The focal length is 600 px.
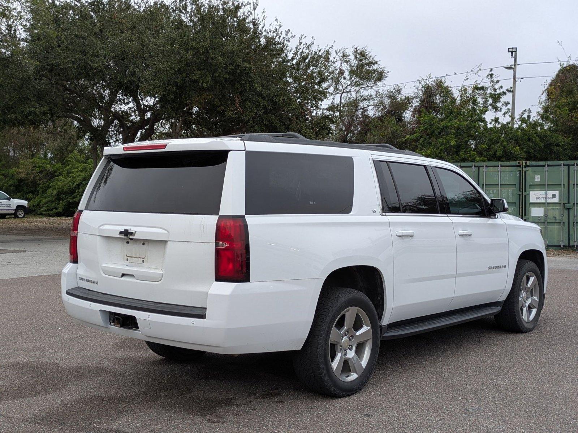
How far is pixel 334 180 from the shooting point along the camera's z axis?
15.1 ft

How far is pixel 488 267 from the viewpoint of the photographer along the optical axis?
5926 millimetres

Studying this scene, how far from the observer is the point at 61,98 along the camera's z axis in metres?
20.3

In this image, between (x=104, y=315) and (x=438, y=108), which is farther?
(x=438, y=108)

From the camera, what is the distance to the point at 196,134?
82.1 feet

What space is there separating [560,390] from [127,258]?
3.40m

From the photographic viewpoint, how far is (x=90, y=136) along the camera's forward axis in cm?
2430

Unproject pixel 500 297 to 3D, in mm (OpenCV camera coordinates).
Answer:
(2209, 851, 6242)

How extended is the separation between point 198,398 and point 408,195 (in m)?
2.44

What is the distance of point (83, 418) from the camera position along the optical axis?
3980 mm

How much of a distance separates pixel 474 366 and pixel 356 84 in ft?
138

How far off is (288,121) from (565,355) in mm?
16870

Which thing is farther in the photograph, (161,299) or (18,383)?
(18,383)

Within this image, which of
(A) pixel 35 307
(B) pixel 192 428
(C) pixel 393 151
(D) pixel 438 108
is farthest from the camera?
(D) pixel 438 108

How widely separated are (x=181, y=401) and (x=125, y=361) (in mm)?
1285

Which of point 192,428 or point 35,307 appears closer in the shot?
point 192,428

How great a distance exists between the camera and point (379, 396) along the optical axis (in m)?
4.48

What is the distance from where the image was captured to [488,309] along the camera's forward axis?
604 centimetres

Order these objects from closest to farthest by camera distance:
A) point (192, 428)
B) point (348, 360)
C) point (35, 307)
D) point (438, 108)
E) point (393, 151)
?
point (192, 428) < point (348, 360) < point (393, 151) < point (35, 307) < point (438, 108)

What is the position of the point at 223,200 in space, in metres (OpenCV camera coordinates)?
(-0.43, -0.11, 3.89)

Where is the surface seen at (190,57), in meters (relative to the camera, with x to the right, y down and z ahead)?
(-3.05, -4.92, 18.50)

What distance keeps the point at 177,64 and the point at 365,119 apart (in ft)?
93.9

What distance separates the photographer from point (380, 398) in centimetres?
441
